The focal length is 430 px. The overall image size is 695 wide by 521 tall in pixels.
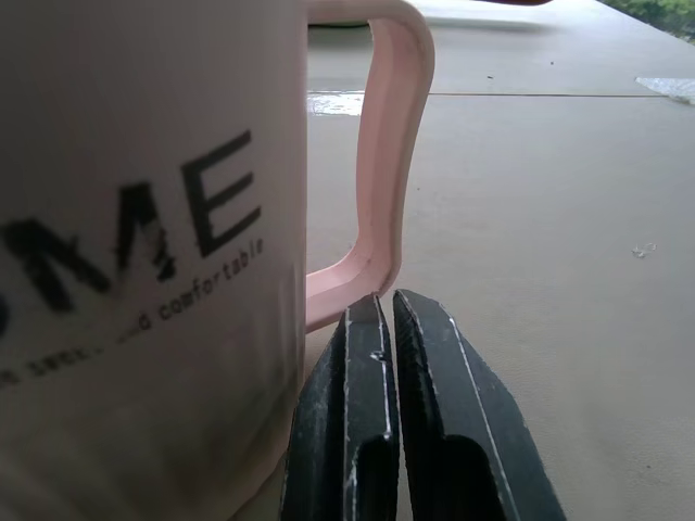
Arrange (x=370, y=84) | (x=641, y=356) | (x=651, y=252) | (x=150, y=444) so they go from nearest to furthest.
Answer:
(x=150, y=444)
(x=370, y=84)
(x=641, y=356)
(x=651, y=252)

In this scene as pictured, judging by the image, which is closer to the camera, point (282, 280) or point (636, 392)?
point (282, 280)

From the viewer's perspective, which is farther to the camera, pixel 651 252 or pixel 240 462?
pixel 651 252

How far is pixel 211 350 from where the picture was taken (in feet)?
0.218

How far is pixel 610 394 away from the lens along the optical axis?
0.362 feet

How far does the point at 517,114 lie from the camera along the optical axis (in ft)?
0.812

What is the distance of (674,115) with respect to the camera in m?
0.252

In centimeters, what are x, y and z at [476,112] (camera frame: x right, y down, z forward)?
(7.8, -8.7, 24.9)

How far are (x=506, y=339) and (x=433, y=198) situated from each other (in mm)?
74

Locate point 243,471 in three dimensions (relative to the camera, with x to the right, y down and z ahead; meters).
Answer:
(-0.020, 0.043, 0.087)

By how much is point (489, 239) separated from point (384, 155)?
0.075 meters

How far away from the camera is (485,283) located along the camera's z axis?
0.460ft

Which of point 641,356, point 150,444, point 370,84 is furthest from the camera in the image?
point 641,356

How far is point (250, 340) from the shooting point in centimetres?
7.1

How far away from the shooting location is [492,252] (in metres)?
0.152

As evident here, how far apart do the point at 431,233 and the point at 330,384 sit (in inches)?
4.05

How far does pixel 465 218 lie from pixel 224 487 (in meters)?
0.126

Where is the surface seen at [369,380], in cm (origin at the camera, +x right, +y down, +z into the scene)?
(0.4, 1.9, 6.7)

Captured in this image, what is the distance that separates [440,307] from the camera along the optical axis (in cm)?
8.4

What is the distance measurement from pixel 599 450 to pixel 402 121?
89 millimetres

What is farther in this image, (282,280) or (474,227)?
(474,227)

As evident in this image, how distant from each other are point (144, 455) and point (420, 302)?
56 millimetres

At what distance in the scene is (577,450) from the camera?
0.326 feet
